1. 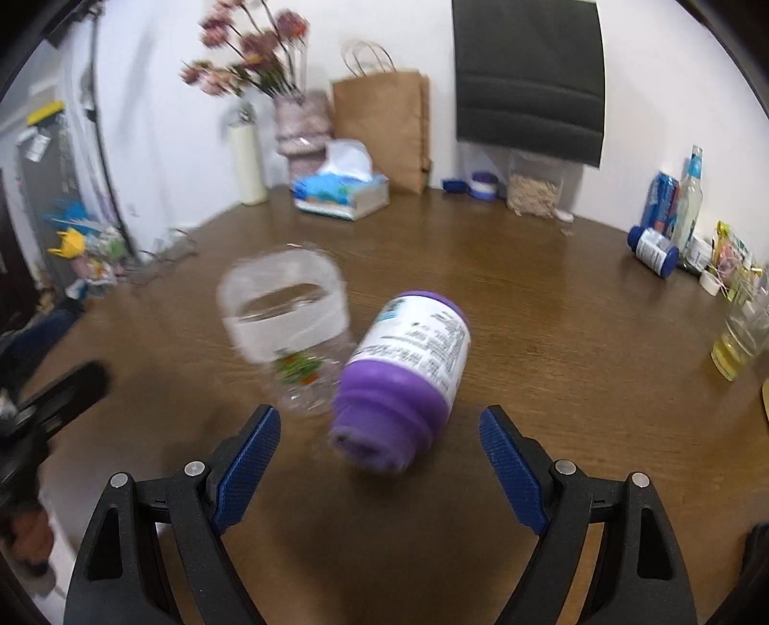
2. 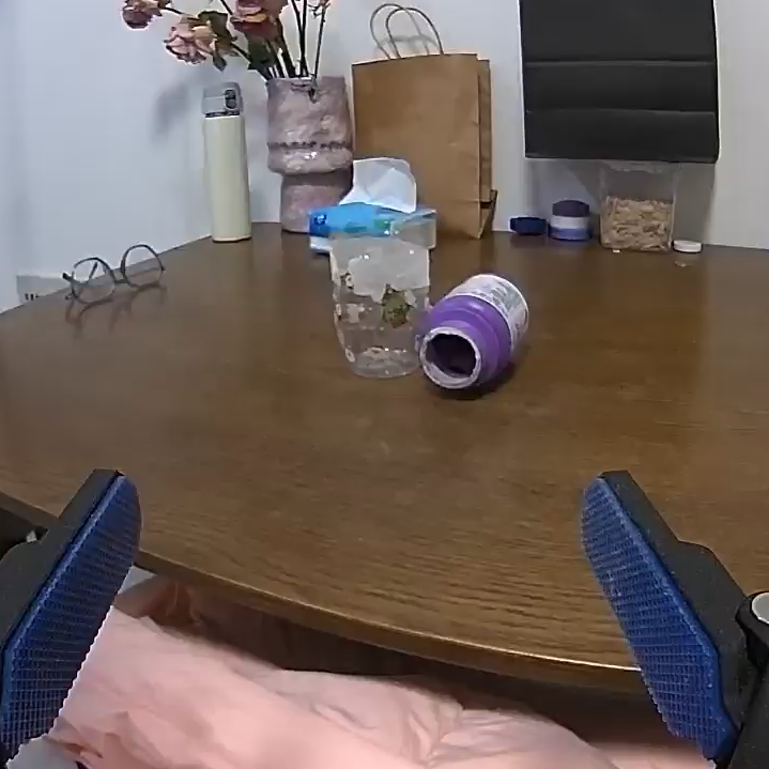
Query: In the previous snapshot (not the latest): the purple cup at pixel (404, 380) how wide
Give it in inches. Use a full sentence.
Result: A grasp on the purple cup at pixel (404, 380) requires a jaw opening of about 2.4 inches.
